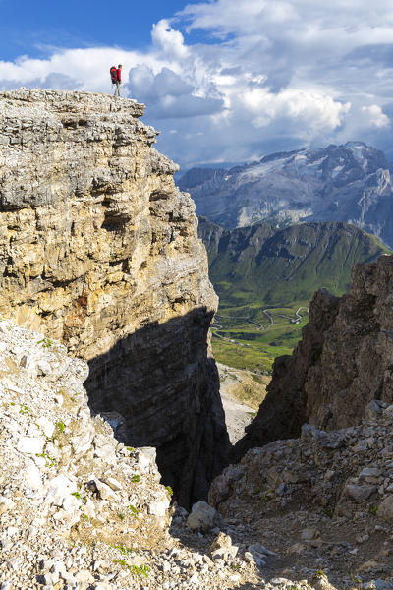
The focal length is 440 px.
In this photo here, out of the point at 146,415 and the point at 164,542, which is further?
the point at 146,415

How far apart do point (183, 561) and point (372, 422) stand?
19398mm

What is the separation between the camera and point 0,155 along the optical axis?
42781 millimetres

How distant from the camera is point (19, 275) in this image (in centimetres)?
4716

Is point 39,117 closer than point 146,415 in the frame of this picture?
Yes

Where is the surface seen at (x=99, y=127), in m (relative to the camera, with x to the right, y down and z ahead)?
(-10.96, -18.98, 49.66)

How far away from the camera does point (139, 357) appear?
66562 mm

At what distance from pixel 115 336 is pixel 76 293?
10264mm

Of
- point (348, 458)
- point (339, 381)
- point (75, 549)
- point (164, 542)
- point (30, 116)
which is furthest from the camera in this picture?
point (339, 381)

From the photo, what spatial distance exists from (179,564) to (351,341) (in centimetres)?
3981

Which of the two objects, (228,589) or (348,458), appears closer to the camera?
(228,589)

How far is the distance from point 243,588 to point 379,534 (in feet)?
29.7

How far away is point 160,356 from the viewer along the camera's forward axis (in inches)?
2736

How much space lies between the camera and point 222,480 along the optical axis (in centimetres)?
3981

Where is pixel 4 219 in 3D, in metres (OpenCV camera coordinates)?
(-19.38, -7.58, 44.22)

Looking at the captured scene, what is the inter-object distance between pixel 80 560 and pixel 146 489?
706 cm

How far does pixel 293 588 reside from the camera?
1850 cm

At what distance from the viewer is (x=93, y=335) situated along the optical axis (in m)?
59.1

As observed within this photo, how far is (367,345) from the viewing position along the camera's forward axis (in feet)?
157

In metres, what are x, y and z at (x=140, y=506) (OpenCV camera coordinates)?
(-3.01, 11.49, 23.80)

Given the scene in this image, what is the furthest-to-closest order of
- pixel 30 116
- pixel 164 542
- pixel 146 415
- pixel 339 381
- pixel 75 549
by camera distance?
pixel 146 415 > pixel 339 381 > pixel 30 116 > pixel 164 542 > pixel 75 549

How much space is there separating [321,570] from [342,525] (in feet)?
20.8

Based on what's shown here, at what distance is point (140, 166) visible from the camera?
56.4m
